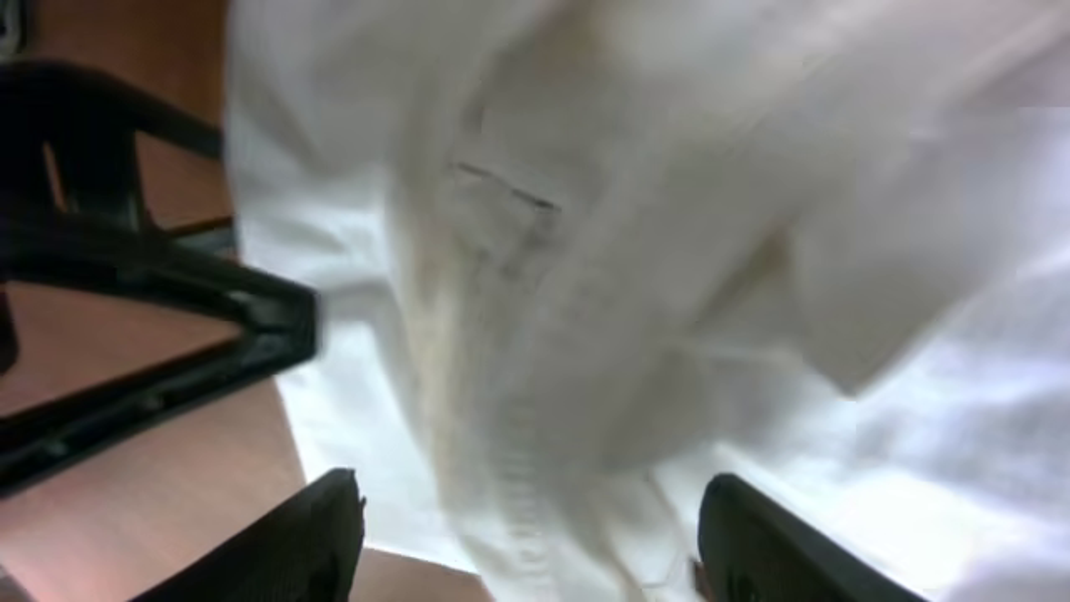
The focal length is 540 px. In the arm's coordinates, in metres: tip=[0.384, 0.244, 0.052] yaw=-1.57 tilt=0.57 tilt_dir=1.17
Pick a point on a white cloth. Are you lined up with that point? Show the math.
White cloth: at (671, 224)
Where the gripper would land: (640, 392)
Error right in the picture ≈ 0.006 m
Error up in the picture ≈ 0.044 m
Picture right, in the arm's axes = (cos(yaw), sin(yaw)) = (cos(-1.57), sin(-1.57)) = (0.001, -1.000)
Picture up, in the arm's axes = (-sin(yaw), cos(yaw)) = (1.000, 0.001)
Move = error right × picture right + error up × picture up = 0.006 × (0.001, -1.000) + 0.044 × (1.000, 0.001) = (0.044, -0.006) m
New position = tip + move = (0.384, 0.244) + (0.044, -0.006) = (0.428, 0.238) m
Length of the move = √(0.044² + (-0.006)²) = 0.044 m
Lined up (within 0.02 m)? 0.044 ≥ 0.02, so no
